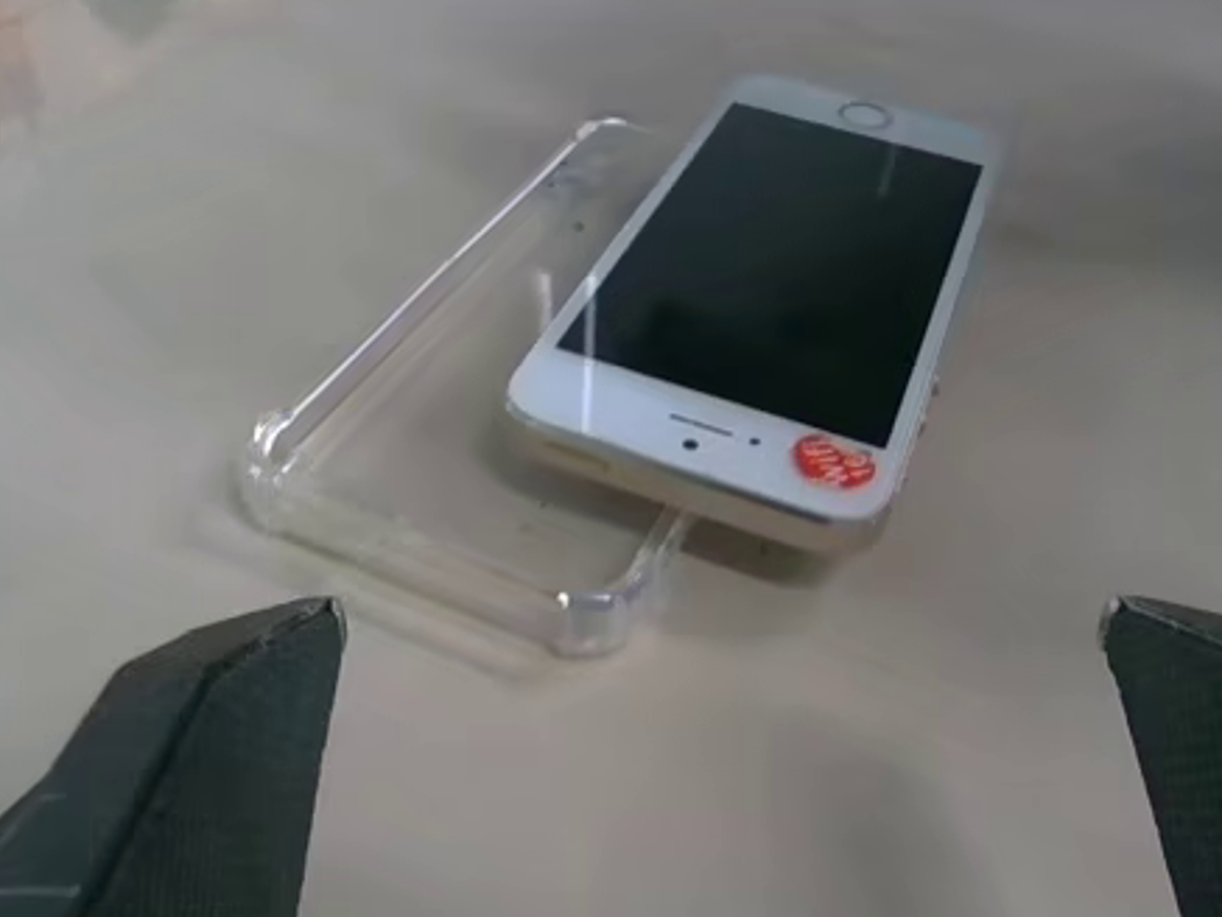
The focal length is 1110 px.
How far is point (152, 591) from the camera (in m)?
0.133
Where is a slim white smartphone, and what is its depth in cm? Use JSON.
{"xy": [734, 373], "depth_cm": 16.0}
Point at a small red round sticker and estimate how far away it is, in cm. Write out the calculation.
Position in the image: (834, 465)
Endpoints: (792, 448), (870, 479)
Size in the image = √((870 − 792)² + (479 − 448)²) = 84 px
Physical size ≈ 1.1 cm
Depth = focal length × physical size / size in the image = 1110 × 1.1 / 84 = 14.5 cm
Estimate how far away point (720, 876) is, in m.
0.116
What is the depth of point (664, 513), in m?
0.152
